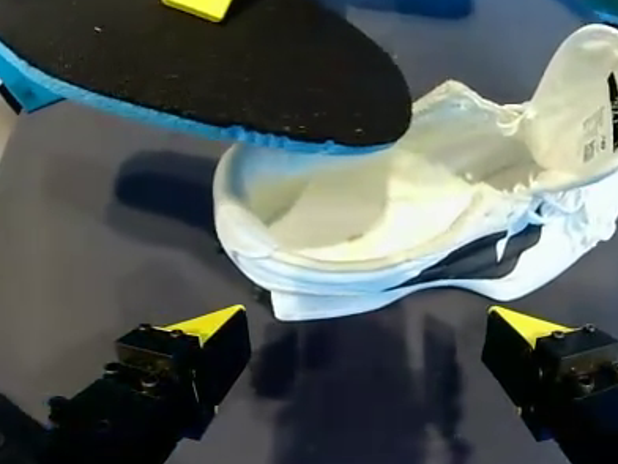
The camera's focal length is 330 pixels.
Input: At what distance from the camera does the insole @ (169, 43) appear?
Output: Approx. 2.8 inches.
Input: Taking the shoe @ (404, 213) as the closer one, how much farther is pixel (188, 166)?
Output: Approx. 2.7 inches.
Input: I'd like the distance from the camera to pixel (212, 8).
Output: Approx. 3.2 inches.
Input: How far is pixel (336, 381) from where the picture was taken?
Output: Approx. 8.1 inches.
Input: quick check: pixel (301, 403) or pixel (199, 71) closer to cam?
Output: Pixel (199, 71).
